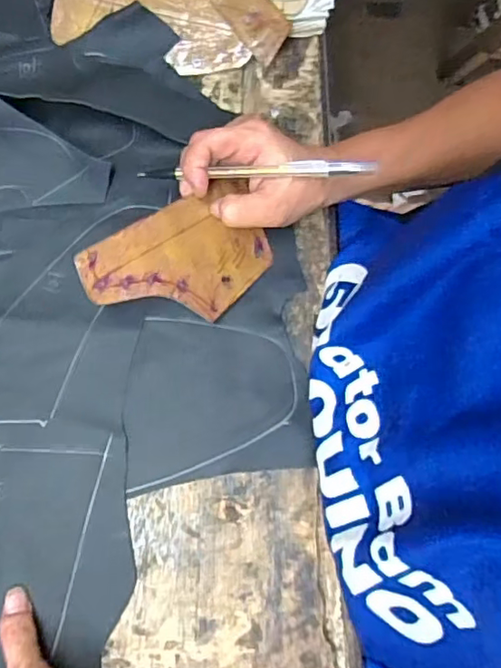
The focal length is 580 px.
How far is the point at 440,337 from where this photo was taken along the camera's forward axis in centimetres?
30.1

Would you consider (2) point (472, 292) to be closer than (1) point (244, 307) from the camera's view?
Yes

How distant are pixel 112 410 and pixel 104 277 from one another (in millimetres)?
97

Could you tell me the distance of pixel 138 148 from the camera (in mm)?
430

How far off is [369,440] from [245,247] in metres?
0.15

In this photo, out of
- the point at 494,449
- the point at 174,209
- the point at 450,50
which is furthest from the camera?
the point at 450,50

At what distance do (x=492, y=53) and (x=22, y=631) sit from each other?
1.28m

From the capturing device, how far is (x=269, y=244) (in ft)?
1.39

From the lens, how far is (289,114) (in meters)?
0.45

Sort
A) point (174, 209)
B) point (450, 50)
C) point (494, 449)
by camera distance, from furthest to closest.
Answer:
point (450, 50) → point (174, 209) → point (494, 449)

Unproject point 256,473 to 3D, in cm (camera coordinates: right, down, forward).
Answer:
(0.2, 8.7, 39.8)

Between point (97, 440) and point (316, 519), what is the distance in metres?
0.15

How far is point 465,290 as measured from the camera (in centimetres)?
28.8

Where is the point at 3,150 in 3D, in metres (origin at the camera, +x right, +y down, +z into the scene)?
(-0.182, -0.135, 0.396)

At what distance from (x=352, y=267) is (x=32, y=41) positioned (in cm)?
31.3

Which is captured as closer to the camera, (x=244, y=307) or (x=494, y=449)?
(x=494, y=449)

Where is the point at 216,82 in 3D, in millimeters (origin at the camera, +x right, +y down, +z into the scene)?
(-28, -206, 451)

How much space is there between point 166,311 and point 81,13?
10.04 inches

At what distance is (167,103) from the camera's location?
440 millimetres

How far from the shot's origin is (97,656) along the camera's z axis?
369 millimetres

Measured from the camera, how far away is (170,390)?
0.40 meters

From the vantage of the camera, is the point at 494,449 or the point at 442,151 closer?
the point at 494,449

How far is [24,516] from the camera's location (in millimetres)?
372
